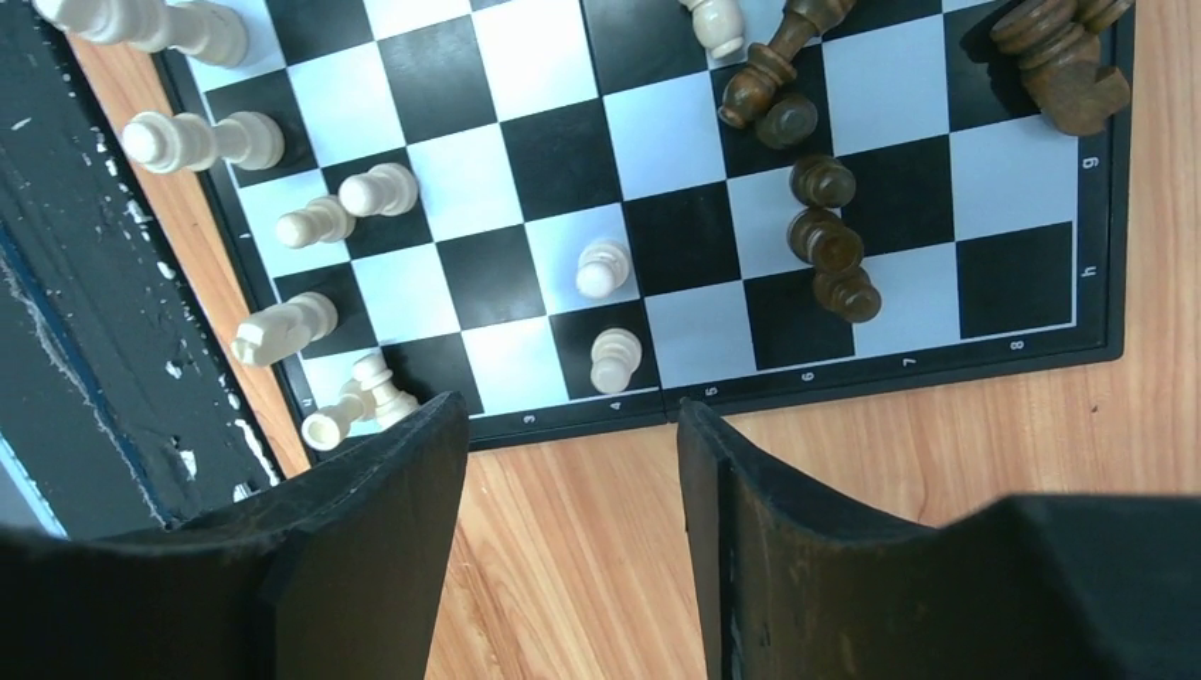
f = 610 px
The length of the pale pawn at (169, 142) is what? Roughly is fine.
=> 5 cm
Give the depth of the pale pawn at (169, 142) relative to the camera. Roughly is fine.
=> 16 cm
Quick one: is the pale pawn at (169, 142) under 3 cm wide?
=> yes
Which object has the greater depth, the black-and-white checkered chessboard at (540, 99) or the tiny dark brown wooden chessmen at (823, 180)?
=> the black-and-white checkered chessboard
